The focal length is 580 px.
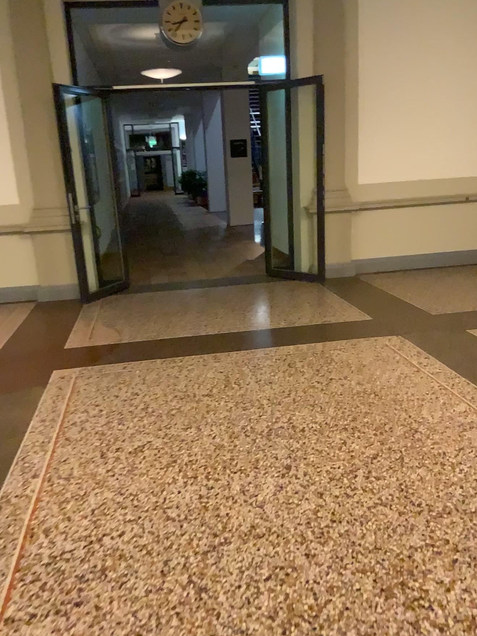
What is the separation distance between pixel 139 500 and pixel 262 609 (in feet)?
2.77

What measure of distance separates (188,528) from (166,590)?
35 centimetres

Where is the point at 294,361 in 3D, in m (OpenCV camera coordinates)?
(0.41, 0.32, 4.19)

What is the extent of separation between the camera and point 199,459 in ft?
9.50

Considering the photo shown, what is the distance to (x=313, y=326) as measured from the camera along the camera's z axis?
4937 mm

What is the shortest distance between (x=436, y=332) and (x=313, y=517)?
8.70 ft

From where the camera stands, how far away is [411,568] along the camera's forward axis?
207cm

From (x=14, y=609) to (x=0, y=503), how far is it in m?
0.71

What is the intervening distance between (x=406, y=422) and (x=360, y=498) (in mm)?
802

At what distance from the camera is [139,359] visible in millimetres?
4402

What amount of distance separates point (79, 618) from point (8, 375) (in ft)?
8.46

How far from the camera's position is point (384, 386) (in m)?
3.66

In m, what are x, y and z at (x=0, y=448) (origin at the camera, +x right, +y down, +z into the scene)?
(-1.27, 0.70, 3.10)

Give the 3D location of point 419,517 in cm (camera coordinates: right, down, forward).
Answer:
(73, 81, 235)

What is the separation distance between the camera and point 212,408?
138 inches

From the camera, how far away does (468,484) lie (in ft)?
8.39

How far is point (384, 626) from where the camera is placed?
5.98 ft

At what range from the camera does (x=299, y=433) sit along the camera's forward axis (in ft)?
10.3
